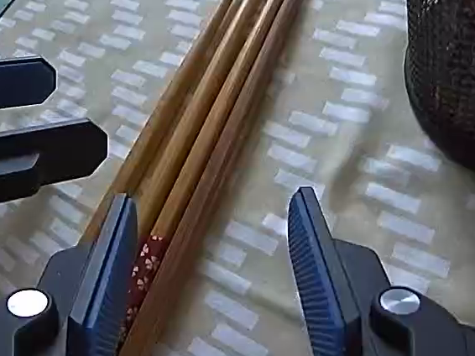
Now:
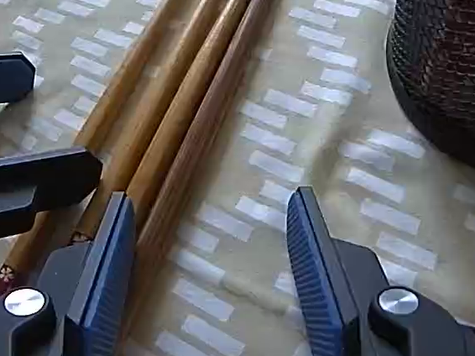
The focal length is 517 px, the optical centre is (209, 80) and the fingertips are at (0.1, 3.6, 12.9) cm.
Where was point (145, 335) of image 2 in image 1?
[177, 341]
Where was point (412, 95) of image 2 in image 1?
[426, 109]
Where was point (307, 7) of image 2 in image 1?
[329, 29]
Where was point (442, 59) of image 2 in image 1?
[450, 75]
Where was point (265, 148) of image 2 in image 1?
[289, 166]
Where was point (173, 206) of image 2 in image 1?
[202, 223]
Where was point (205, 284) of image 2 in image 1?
[233, 294]
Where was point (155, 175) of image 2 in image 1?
[185, 193]
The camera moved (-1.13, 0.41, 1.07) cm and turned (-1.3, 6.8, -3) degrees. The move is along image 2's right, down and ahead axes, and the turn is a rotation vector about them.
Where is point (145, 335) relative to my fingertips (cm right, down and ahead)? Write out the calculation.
Match in image 1: (177, 341)
Lens distortion: noticeable, but triangulation still works here
With the camera's turn undone = (177, 341) rotated by (1.3, -6.8, 3) degrees = (102, 327)
Disparity in x = 102 - 145 = -43 px
Pixels from centre = 102 - 209 = -107 px
Depth = (focal length * move right - pixels from centre * move ahead) / disparity = (517 * (-1.13) - (-107) * 1.07) / (-43) = (-584.21 - (-114.49)) / (-43) = -469.72 / (-43) = 10.9 cm
Right of the camera ≈ -1.5 cm
Down from the camera ≈ 5.9 cm
Offset = (right, down, depth) - fingertips = (-1.5, 5.9, 10.9) - (0.1, 3.6, 12.9) = (-1.6, 2.3, -2.0) cm
Between the fingers? maybe
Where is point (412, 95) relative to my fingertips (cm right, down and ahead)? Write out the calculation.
Match in image 1: (426, 109)
Lens distortion: noticeable, but triangulation still works here
With the camera's turn undone = (426, 109) rotated by (1.3, -6.8, 3) degrees = (355, 106)
Disparity in x = 355 - 412 = -57 px
Pixels from centre = 355 - 209 = 146 px
Depth = (focal length * move right - pixels from centre * move ahead) / disparity = (517 * (-1.13) - 146 * 1.07) / (-57) = (-584.21 - 156.22) / (-57) = -740.43 / (-57) = 13.0 cm
Right of the camera ≈ 5.4 cm
Down from the camera ≈ 0.4 cm
Offset = (right, down, depth) - fingertips = (5.4, 0.4, 13.0) - (0.1, 3.6, 12.9) = (5.3, -3.2, 0.1) cm
Between the fingers? no
